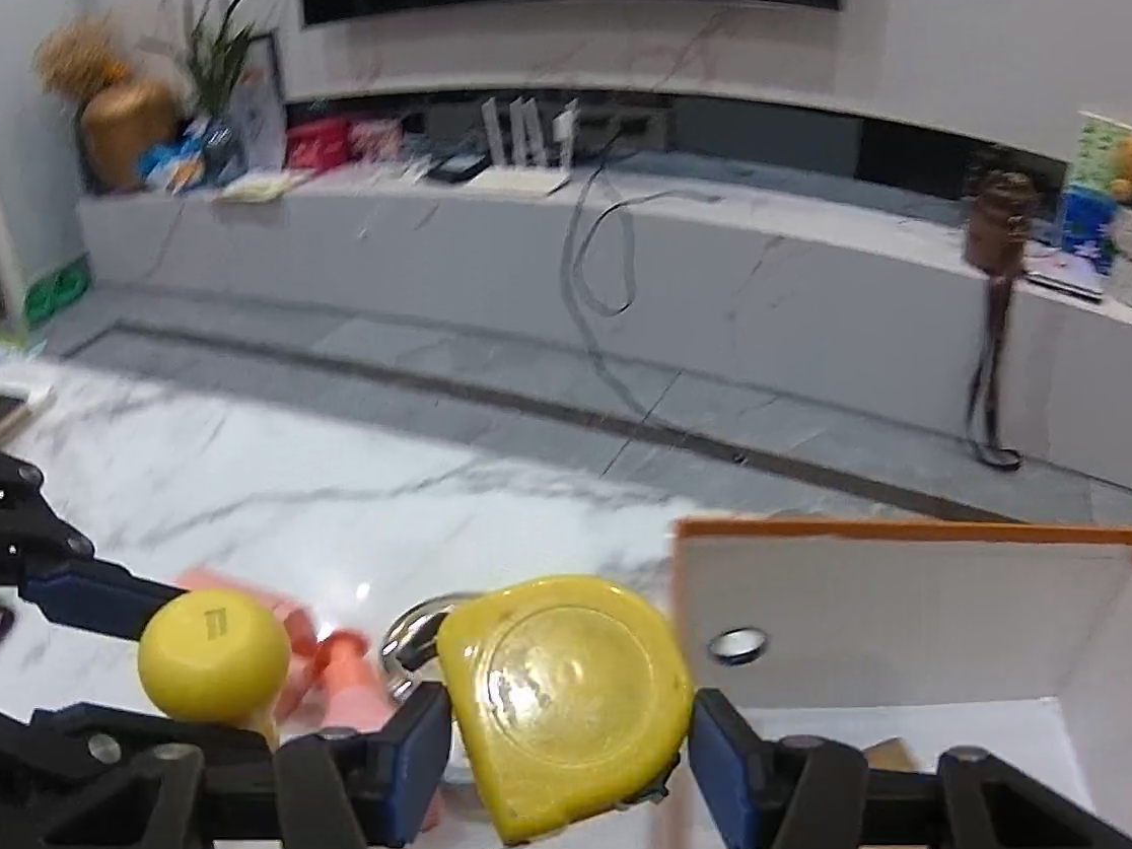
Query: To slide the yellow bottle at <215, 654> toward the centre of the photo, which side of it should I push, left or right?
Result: left
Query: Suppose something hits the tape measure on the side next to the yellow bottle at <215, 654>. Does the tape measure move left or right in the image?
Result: right
